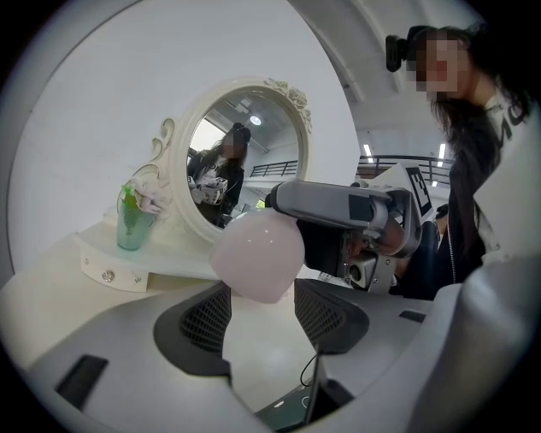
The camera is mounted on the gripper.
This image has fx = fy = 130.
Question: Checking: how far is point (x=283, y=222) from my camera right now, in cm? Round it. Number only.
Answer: 10

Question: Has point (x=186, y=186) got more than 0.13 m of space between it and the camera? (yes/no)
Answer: Yes.

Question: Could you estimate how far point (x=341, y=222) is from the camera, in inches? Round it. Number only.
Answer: 3

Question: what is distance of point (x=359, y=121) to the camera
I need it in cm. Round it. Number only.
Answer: 311

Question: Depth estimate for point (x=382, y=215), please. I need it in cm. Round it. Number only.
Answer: 9

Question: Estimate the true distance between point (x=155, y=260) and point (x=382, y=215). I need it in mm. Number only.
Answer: 395

